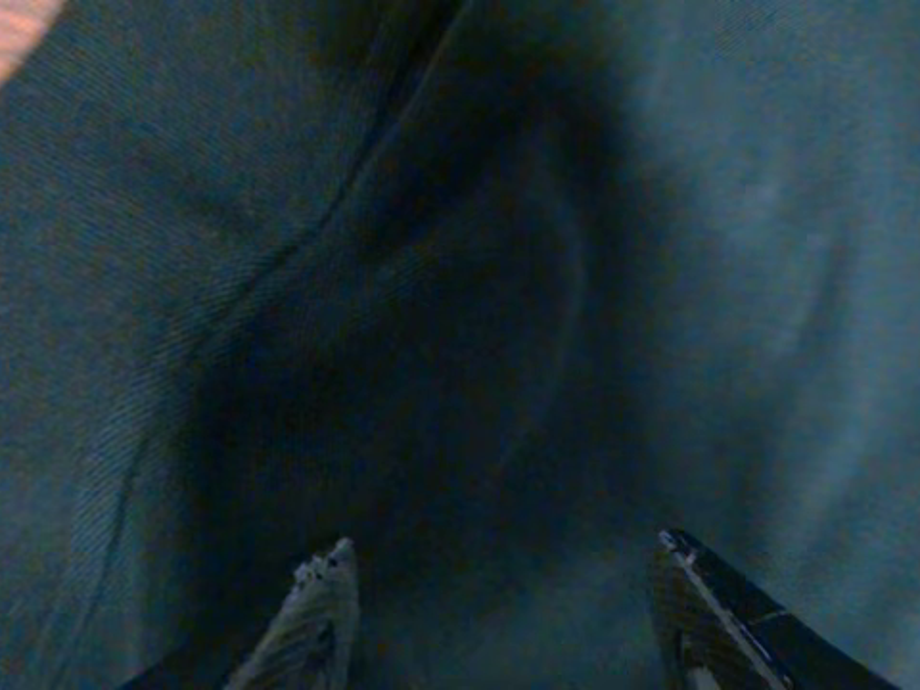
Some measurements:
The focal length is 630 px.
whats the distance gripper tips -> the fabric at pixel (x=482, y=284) 56 mm
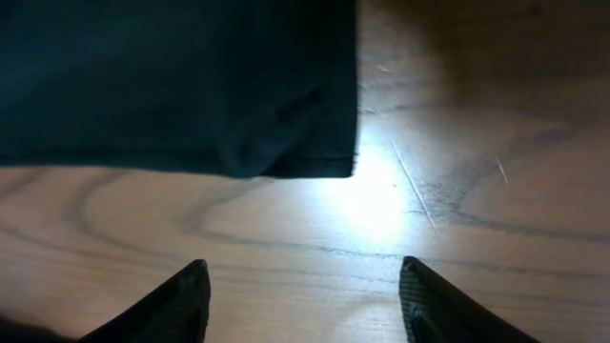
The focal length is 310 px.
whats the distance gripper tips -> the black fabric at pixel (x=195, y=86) 97 mm
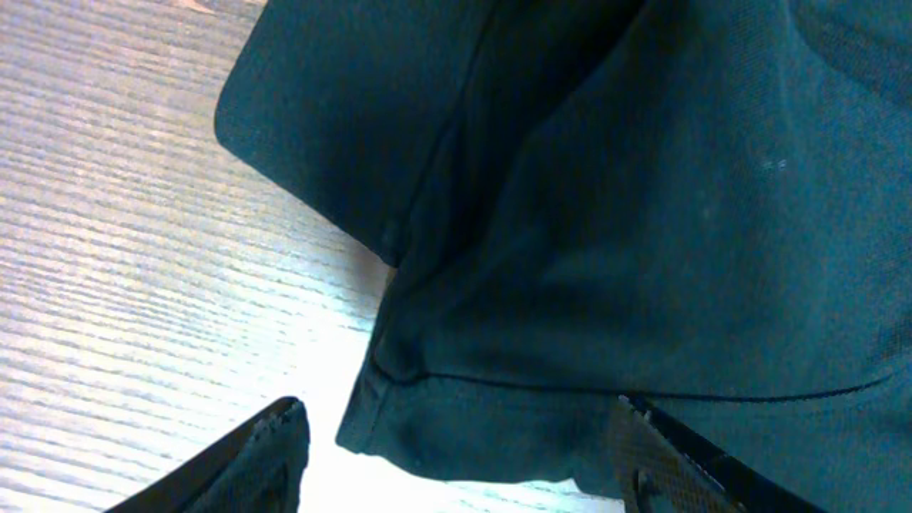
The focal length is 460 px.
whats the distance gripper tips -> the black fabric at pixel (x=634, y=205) 86 mm
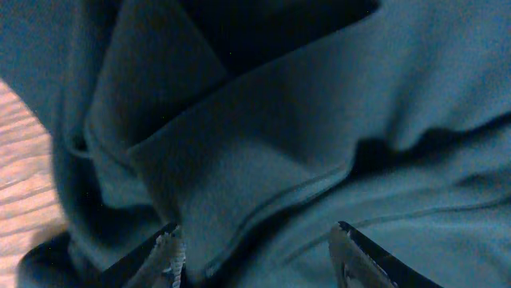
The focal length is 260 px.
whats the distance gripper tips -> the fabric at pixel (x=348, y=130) 76 mm
